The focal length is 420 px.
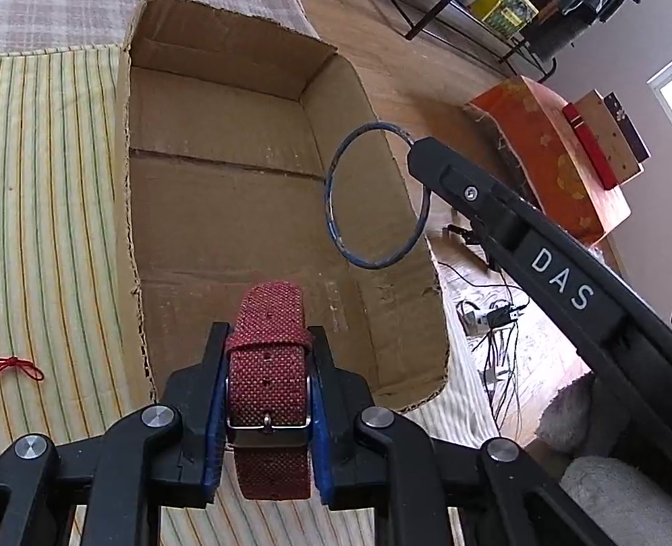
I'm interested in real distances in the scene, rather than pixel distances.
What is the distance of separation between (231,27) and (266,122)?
0.252 feet

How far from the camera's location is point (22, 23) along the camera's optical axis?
19.6 cm

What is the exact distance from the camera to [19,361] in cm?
14.4

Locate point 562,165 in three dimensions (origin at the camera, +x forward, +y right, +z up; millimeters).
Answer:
(1295, 824, 352)

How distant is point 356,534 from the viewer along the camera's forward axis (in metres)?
0.221

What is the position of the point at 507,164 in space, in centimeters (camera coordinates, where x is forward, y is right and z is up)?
(148.0, 67.6, 39.8)

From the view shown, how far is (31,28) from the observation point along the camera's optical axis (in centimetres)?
20.0

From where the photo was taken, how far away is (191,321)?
0.669 ft

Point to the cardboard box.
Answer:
(237, 211)

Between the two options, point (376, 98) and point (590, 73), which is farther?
point (590, 73)

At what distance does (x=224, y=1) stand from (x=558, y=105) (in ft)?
5.430

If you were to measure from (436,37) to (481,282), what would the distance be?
134.7 centimetres

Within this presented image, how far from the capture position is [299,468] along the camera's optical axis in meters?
0.097

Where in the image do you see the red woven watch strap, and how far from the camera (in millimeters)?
(268,387), 91 millimeters

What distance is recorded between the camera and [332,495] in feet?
0.221

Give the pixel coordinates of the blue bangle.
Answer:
[375, 198]

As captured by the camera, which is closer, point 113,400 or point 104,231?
point 113,400

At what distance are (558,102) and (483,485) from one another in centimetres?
195.0

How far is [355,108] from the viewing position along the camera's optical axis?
29.0 centimetres

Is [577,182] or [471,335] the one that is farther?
[577,182]
